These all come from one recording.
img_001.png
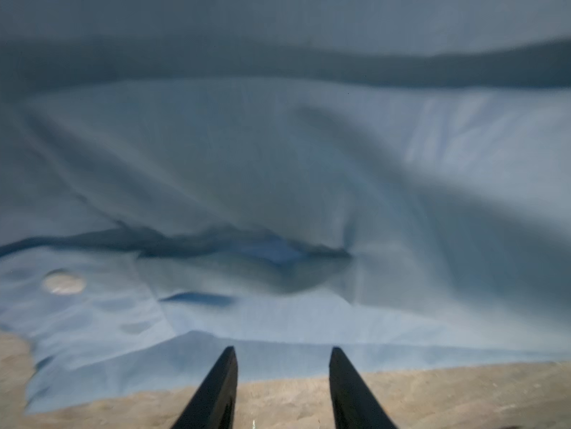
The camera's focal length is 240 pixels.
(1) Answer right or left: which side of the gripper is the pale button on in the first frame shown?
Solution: left
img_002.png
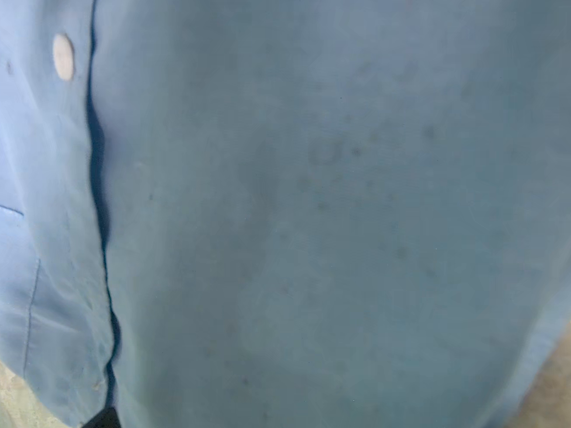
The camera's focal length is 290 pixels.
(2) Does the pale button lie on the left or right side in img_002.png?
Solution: left
